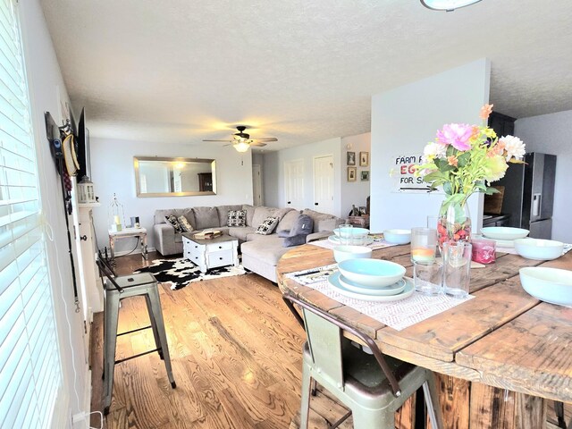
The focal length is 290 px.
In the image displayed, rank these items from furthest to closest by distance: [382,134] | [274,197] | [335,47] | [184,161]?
1. [274,197]
2. [184,161]
3. [382,134]
4. [335,47]

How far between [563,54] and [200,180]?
5.88 metres

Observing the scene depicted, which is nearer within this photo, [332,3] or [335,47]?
[332,3]

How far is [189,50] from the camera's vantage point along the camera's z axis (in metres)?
2.09

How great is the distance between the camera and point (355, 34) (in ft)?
6.30

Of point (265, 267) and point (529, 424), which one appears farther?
point (265, 267)

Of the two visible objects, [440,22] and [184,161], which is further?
[184,161]

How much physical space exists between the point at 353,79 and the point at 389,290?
7.66ft

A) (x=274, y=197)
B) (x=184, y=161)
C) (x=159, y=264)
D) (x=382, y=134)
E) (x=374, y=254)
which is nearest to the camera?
(x=374, y=254)

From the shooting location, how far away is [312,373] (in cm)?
112

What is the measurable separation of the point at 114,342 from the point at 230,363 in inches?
30.9

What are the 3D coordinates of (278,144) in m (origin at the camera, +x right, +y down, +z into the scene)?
(-0.18, -1.64, 6.79)

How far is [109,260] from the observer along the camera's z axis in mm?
4672

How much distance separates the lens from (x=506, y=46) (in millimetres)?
2133

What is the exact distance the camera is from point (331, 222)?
13.5 feet

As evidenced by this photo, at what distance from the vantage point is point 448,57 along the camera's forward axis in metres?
2.31

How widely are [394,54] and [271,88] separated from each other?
3.96ft

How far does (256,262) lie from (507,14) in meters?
3.28

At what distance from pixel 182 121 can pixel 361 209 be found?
163 inches

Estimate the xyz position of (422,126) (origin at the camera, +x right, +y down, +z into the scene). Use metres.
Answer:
(1.33, -0.86, 2.84)

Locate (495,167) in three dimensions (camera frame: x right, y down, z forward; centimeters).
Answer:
(79, -18, 110)

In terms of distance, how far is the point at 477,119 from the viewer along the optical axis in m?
2.45

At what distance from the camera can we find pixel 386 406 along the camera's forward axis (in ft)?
3.03
